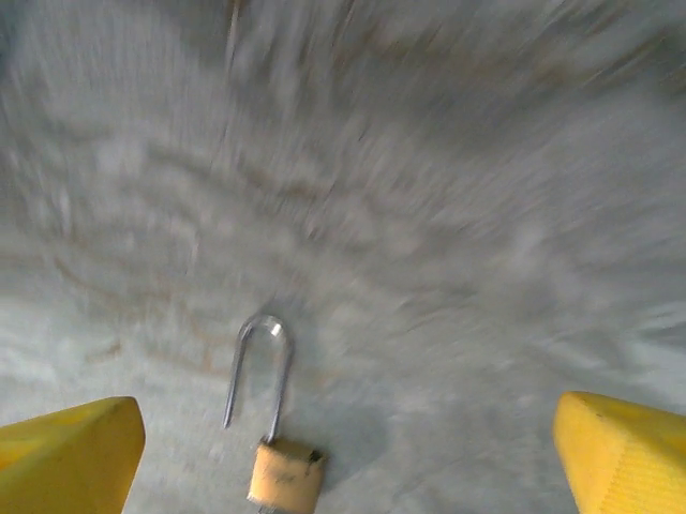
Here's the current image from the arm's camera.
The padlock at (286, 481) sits 4.1 in from the gripper's fingertips.
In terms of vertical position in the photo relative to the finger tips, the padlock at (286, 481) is further down.
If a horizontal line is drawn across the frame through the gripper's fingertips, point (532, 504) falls below it.
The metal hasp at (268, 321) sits 3.6 in from the gripper's fingertips.
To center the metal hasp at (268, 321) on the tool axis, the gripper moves 1.3 in to the left and 1.2 in down.
